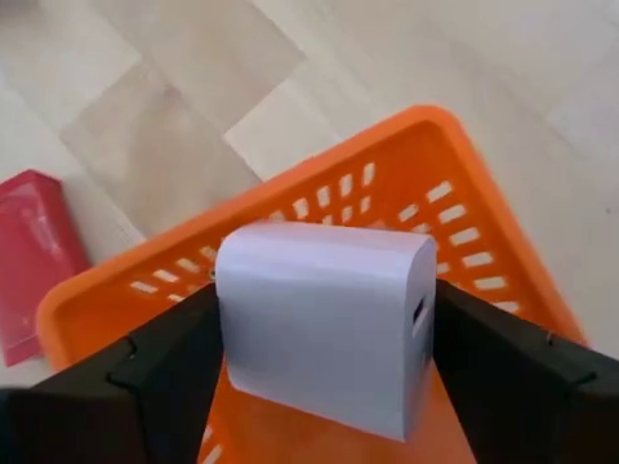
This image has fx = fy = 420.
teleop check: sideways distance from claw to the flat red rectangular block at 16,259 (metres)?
left 0.107 metres
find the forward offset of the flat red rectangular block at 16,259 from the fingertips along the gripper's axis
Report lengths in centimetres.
3.6 centimetres
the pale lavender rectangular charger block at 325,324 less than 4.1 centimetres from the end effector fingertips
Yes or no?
yes
